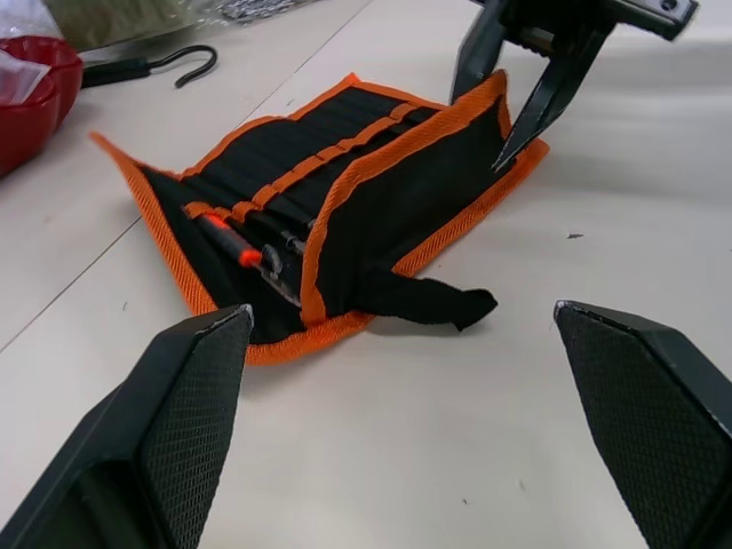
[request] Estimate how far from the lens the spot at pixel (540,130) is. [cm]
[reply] approx. 19.8 cm
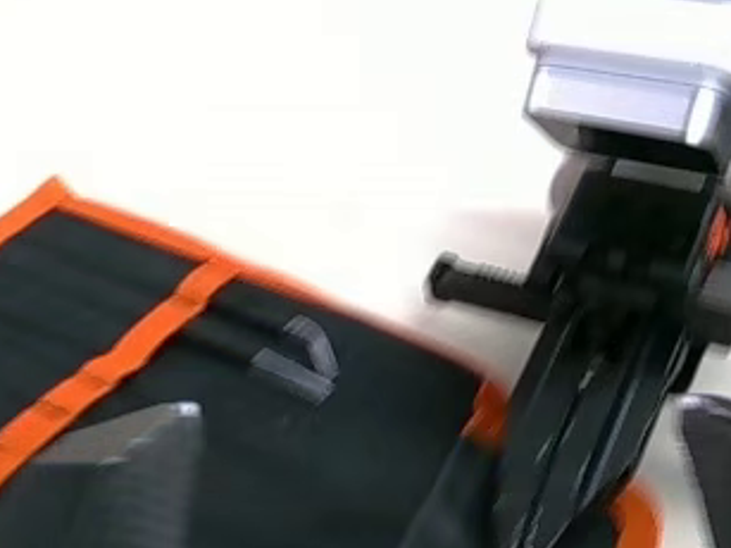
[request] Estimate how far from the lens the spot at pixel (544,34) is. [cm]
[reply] approx. 20.0 cm
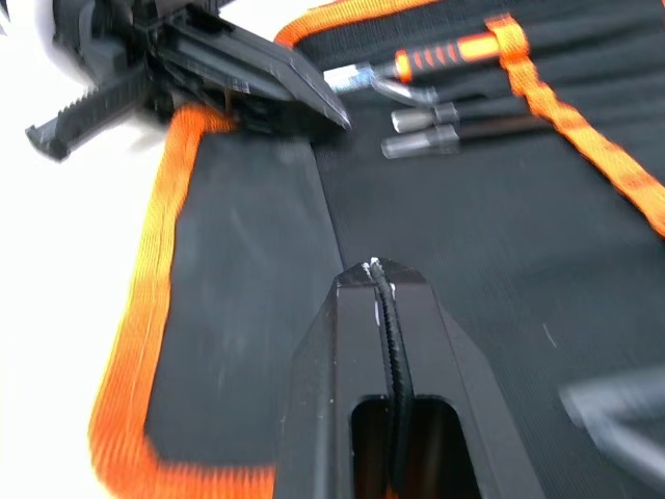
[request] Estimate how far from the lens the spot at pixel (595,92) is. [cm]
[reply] approx. 14.9 cm
